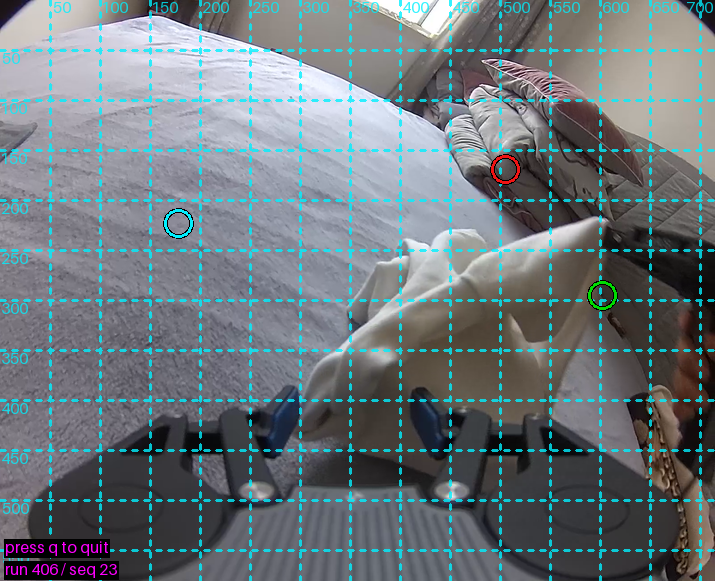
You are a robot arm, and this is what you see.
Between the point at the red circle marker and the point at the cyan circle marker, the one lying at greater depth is the point at the red circle marker.
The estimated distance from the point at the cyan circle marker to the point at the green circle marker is 115.3 centimeters.
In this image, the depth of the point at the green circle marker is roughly 87.9 centimeters.
